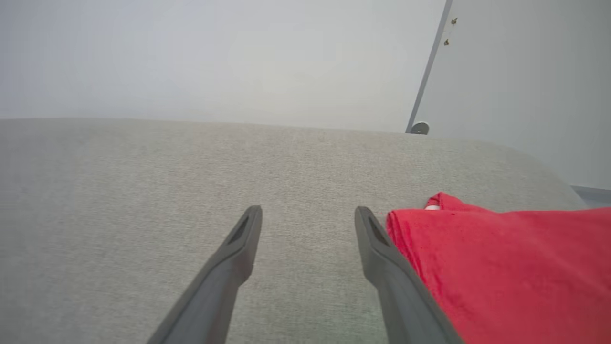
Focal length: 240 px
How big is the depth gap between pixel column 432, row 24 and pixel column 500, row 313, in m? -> about 0.275 m
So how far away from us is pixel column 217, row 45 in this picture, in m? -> about 0.483 m
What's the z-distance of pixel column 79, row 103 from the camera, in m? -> about 0.612 m
